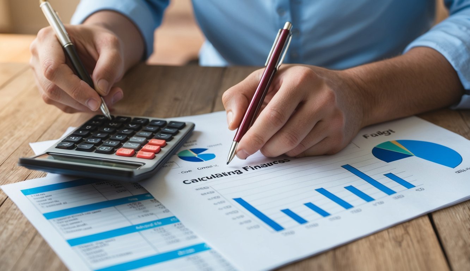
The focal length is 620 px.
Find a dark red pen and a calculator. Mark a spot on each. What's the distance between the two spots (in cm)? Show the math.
Dark red pen: pixel (263, 84), depth ≈ 52.3 cm
Calculator: pixel (114, 149), depth ≈ 50.0 cm
Gap across the image ≈ 13.4 cm
Depth gap = 52.3 - 50.0 = 2.3 cm
Straight-line distance = √(gap across the image² + depth gap²) = √(13.4² + 2.3²) = 13.6 cm
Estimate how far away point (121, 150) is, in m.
0.495
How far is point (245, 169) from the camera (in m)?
0.499
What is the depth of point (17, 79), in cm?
70.3
